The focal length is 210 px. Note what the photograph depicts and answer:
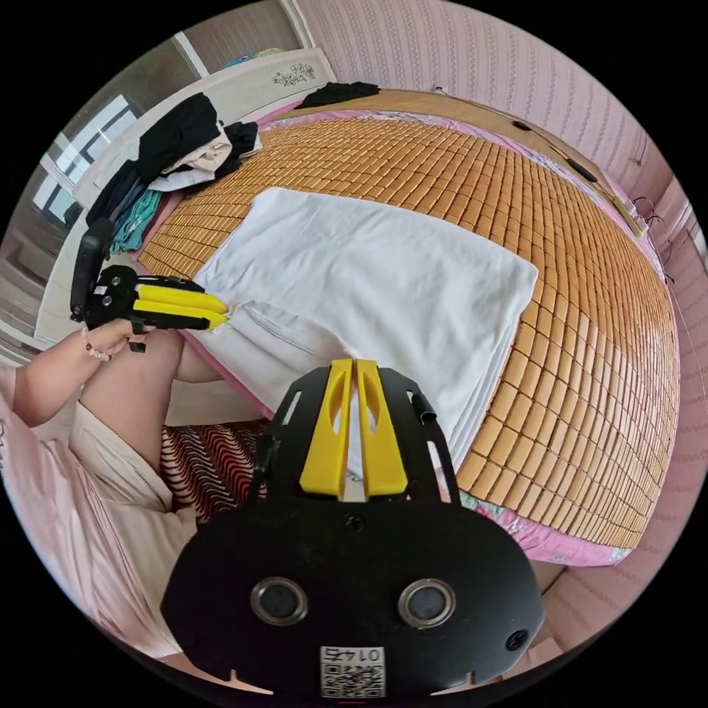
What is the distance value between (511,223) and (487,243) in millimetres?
99

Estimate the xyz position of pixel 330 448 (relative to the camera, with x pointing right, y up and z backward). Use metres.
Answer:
(-0.009, -0.031, -0.070)

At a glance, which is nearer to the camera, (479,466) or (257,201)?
(479,466)

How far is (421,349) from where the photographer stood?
0.717 feet

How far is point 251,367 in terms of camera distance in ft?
0.82

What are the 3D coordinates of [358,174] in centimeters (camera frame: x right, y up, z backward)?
(0.8, 38.3, -32.5)

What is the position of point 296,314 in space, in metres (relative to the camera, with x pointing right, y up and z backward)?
(-0.074, 0.058, -0.250)

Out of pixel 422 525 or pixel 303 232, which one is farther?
pixel 303 232

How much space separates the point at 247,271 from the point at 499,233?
1.332 feet

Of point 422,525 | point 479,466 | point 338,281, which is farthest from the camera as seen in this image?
point 338,281

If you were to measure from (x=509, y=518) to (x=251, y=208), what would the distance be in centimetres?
65.5

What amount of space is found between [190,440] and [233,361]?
258 millimetres

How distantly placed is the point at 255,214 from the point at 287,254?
156 mm

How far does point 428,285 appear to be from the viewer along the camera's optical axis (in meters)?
0.23

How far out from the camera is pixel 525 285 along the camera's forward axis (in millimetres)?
213

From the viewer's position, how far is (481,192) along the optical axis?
0.881ft

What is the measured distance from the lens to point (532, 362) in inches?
7.68

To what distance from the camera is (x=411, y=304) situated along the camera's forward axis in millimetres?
231

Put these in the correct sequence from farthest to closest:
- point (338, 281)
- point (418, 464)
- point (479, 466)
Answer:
1. point (338, 281)
2. point (479, 466)
3. point (418, 464)

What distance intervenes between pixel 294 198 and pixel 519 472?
556 mm

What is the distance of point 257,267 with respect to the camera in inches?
11.25

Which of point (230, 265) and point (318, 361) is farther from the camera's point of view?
point (230, 265)

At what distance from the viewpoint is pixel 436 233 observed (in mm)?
250
